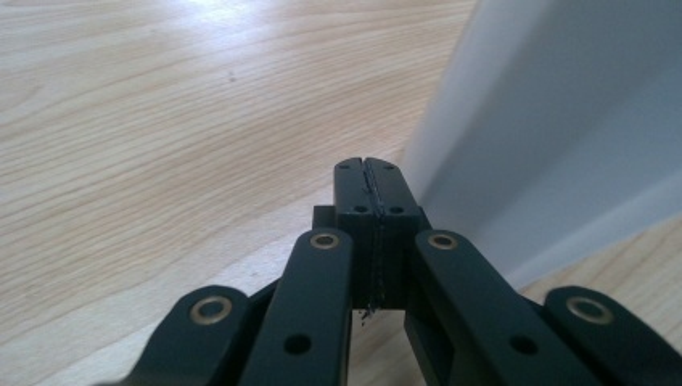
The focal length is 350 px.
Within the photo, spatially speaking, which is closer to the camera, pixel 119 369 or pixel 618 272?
pixel 119 369

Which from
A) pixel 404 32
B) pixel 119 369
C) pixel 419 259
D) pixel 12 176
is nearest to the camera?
pixel 419 259

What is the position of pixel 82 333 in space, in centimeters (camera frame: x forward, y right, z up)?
(10.2, -7.6, -4.1)

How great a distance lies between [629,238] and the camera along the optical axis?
0.14m

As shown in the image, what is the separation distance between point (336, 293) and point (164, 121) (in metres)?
0.12

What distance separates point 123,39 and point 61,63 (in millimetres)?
27

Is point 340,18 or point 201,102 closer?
point 201,102

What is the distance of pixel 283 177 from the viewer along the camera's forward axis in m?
0.13

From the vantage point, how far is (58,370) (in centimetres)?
9.7

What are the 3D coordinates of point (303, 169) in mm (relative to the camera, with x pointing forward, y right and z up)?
(136, -15, 9)

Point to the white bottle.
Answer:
[562, 137]

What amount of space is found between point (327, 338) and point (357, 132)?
10.7 cm

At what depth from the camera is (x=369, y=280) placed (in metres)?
0.09

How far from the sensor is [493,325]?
54mm

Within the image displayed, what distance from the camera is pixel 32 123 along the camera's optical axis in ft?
0.44

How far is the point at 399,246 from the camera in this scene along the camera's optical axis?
0.274ft

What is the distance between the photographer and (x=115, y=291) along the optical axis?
108 mm
